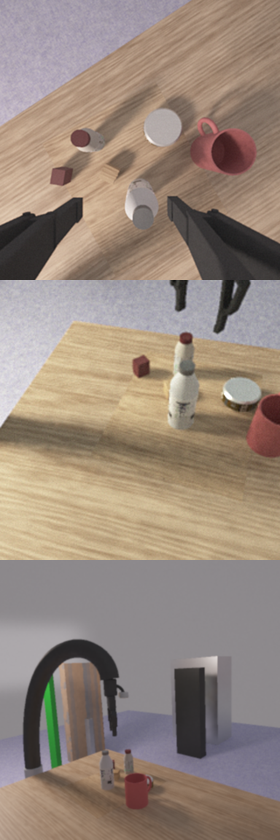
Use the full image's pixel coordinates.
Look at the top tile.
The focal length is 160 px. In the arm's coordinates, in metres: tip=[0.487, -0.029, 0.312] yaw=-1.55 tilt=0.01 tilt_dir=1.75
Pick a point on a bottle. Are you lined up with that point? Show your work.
Bottle: pixel (141, 201)
Going straight down, the gripper lands at: (131, 173)
Error right in the image: about 0.018 m
Error up in the image: about -0.025 m
Image right, in the arm's axes = (cos(yaw), sin(yaw)) = (cos(-1.55), sin(-1.55)) = (0.021, -1.000)
Image up, in the arm's axes = (-sin(yaw), cos(yaw)) = (1.000, 0.021)
Move = error right * image right + error up * image up = 0.018 * (0.021, -1.000) + (-0.025) * (1.000, 0.021) = (-0.025, -0.019) m
Goal = tip + move = (0.487, -0.029) + (-0.025, -0.019) = (0.462, -0.048) m
Length of the move = sqrt((-0.025)^2 + (-0.019)^2) = 0.031 m
Lined up (within 0.02 m)? 0.031 >= 0.02, so no
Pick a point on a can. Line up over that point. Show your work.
Can: pixel (162, 127)
Going straight down, the gripper lands at: (131, 173)
Error right in the image: about 0.068 m
Error up in the image: about 0.103 m
Image right, in the arm's axes = (cos(yaw), sin(yaw)) = (cos(-1.55), sin(-1.55)) = (0.021, -1.000)
Image up, in the arm's axes = (-sin(yaw), cos(yaw)) = (1.000, 0.021)
Move = error right * image right + error up * image up = 0.068 * (0.021, -1.000) + 0.103 * (1.000, 0.021) = (0.104, -0.066) m
Goal = tip + move = (0.487, -0.029) + (0.104, -0.066) = (0.591, -0.095) m
Length of the move = sqrt(0.104^2 + (-0.066)^2) = 0.123 m
Already lined up (within 0.02 m)? 0.123 >= 0.02, so no
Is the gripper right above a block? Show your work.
Block: pixel (109, 173)
Going straight down, the gripper lands at: (131, 173)
Error right in the image: about -0.046 m
Error up in the image: about 0.005 m
Image right, in the arm's axes = (cos(yaw), sin(yaw)) = (cos(-1.55), sin(-1.55)) = (0.021, -1.000)
Image up, in the arm's axes = (-sin(yaw), cos(yaw)) = (1.000, 0.021)
Move = error right * image right + error up * image up = -0.046 * (0.021, -1.000) + 0.005 * (1.000, 0.021) = (0.004, 0.046) m
Goal = tip + move = (0.487, -0.029) + (0.004, 0.046) = (0.491, 0.017) m
Length of the move = sqrt(0.004^2 + 0.046^2) = 0.046 m
Lined up (within 0.02 m)? 0.046 >= 0.02, so no
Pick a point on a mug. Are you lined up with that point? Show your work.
Mug: pixel (224, 150)
Going straight down, the gripper lands at: (131, 173)
Error right in the image: about 0.220 m
Error up in the image: about 0.052 m
Image right, in the arm's axes = (cos(yaw), sin(yaw)) = (cos(-1.55), sin(-1.55)) = (0.021, -1.000)
Image up, in the arm's axes = (-sin(yaw), cos(yaw)) = (1.000, 0.021)
Move = error right * image right + error up * image up = 0.220 * (0.021, -1.000) + 0.052 * (1.000, 0.021) = (0.057, -0.219) m
Goal = tip + move = (0.487, -0.029) + (0.057, -0.219) = (0.544, -0.248) m
Length of the move = sqrt(0.057^2 + (-0.219)^2) = 0.226 m
Lined up (within 0.02 m)? 0.226 >= 0.02, so no
